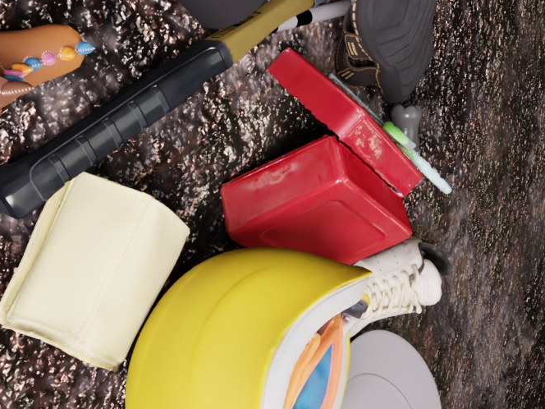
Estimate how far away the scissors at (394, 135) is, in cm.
76.2
